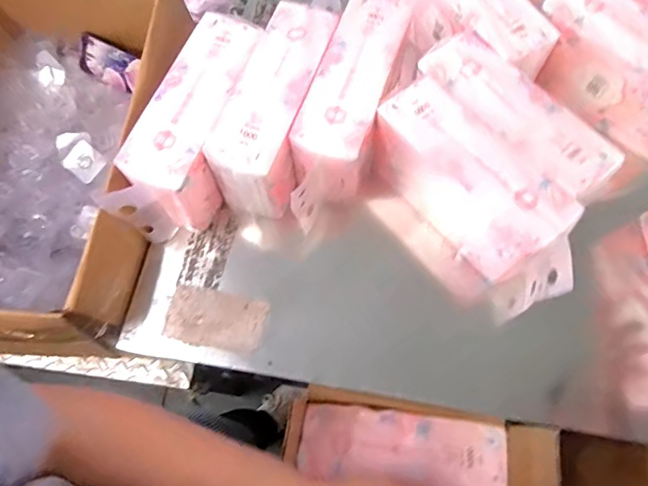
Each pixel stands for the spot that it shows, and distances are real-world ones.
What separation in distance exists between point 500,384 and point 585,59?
557 mm

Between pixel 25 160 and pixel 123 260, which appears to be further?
pixel 25 160

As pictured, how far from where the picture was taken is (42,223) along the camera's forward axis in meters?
0.75

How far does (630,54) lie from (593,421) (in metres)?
0.52

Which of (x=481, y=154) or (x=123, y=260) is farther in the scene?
(x=123, y=260)

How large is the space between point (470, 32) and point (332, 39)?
181 millimetres

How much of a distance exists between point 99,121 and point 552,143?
730 millimetres

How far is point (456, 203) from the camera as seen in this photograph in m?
0.56

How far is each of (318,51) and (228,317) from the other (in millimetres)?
364

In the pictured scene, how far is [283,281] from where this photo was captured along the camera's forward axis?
77.1 cm

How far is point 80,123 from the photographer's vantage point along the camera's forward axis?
2.644 feet

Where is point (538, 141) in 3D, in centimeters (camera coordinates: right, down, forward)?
(25.1, -11.8, 52.6)

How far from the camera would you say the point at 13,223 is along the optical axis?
735mm

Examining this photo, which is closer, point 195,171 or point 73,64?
point 195,171

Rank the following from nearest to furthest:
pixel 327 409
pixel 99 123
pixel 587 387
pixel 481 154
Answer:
pixel 481 154 < pixel 327 409 < pixel 587 387 < pixel 99 123

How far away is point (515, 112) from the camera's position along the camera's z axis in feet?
1.77

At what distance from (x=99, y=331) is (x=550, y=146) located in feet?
1.94

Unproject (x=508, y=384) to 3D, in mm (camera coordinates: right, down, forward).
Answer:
(337, 258, 818)

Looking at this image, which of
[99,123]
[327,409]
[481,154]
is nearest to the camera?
[481,154]

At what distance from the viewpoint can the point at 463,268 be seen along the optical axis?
62.3 centimetres

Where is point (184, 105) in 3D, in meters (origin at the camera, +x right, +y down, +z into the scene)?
(-0.171, -0.168, 0.562)

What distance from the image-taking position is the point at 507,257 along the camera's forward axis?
1.672 ft

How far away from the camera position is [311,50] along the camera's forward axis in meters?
0.59
